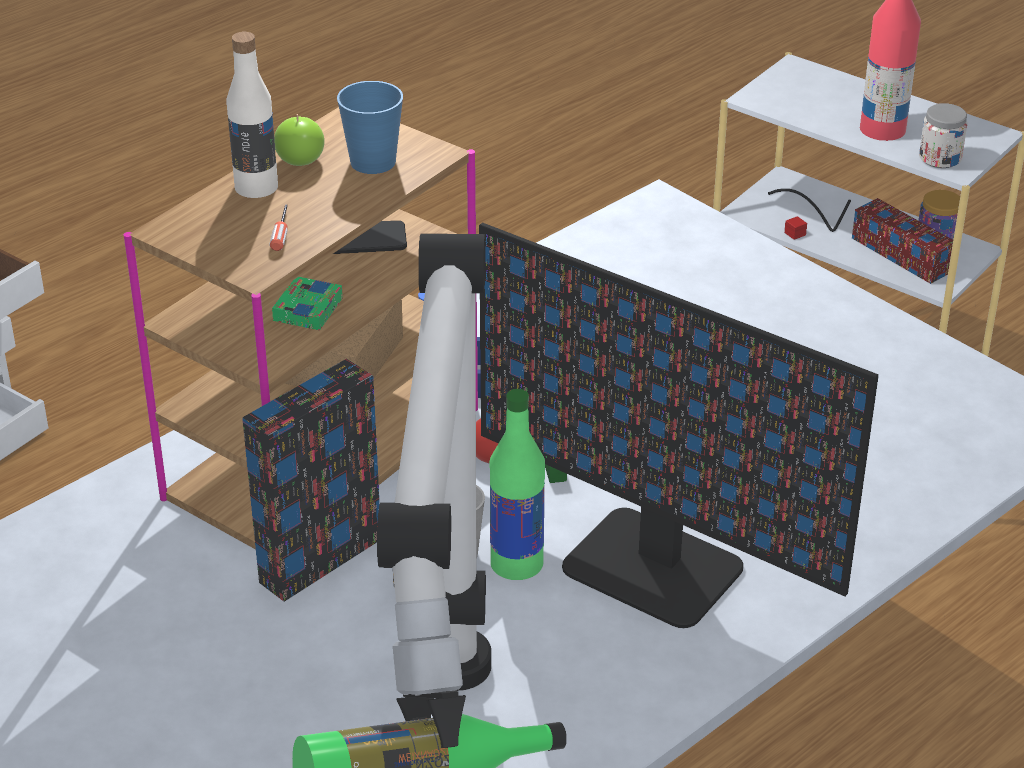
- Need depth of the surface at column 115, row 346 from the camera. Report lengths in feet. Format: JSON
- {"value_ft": 15.3}
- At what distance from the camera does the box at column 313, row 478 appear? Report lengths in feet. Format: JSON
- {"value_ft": 9.0}
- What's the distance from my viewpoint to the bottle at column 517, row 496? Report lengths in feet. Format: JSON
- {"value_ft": 9.1}
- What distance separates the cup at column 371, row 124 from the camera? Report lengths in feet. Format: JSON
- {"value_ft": 9.1}
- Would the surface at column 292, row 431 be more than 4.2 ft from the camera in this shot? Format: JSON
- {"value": true}
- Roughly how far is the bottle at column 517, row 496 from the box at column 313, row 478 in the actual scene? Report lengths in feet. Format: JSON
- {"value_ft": 0.9}
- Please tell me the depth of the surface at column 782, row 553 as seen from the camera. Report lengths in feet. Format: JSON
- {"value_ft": 8.9}
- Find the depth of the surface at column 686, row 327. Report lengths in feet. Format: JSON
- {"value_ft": 8.5}
